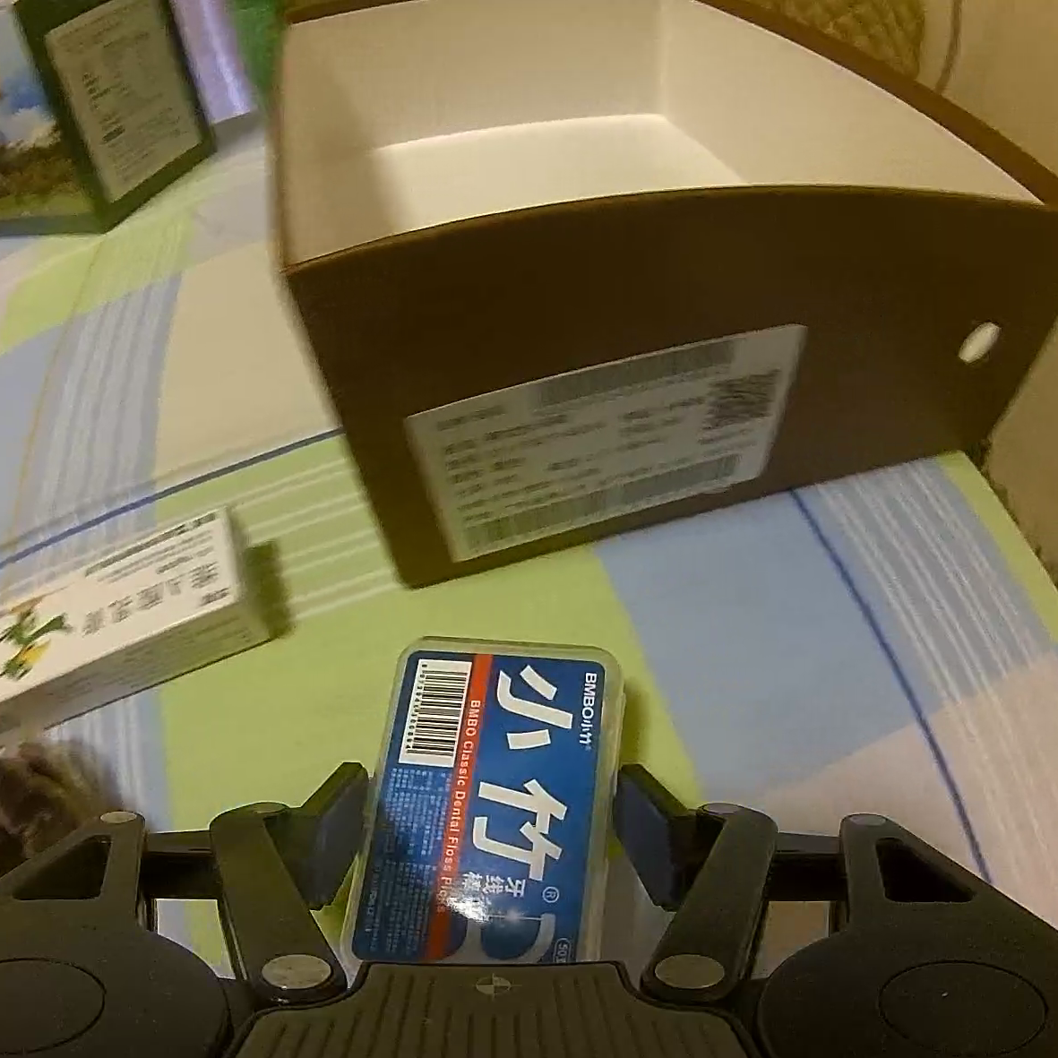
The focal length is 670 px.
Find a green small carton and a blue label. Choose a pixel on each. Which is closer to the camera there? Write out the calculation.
Green small carton: pixel (68, 141), depth: about 28.9 cm
Blue label: pixel (476, 869), depth: about 12.0 cm
Compare the depths: 12.0 < 28.9
Closer: blue label
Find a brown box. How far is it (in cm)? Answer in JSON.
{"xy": [799, 270], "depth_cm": 12.9}
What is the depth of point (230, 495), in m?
0.236
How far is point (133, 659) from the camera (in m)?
0.186
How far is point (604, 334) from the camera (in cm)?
13.6
